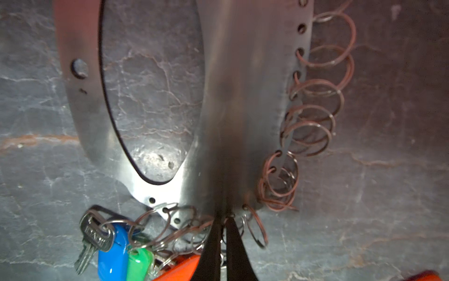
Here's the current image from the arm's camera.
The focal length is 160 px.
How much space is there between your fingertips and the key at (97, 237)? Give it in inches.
3.2
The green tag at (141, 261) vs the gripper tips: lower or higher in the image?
lower
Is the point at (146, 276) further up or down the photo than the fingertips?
down
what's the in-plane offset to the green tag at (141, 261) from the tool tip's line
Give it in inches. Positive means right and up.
(-2.0, -1.1)
